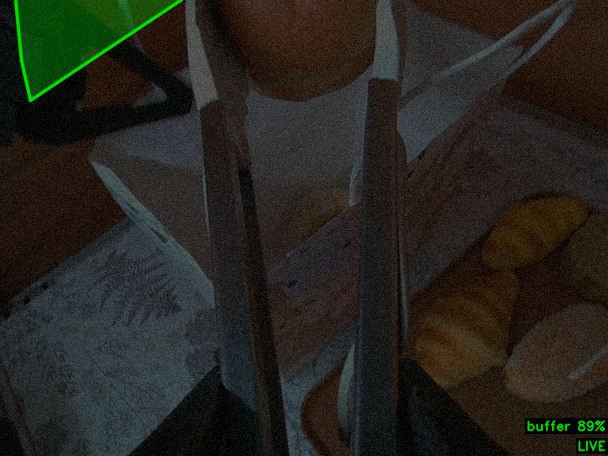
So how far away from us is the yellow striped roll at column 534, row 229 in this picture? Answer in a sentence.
The photo places the yellow striped roll at column 534, row 229 at a depth of 437 mm.
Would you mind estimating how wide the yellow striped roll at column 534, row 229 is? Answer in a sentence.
For the yellow striped roll at column 534, row 229, the width is 60 mm.
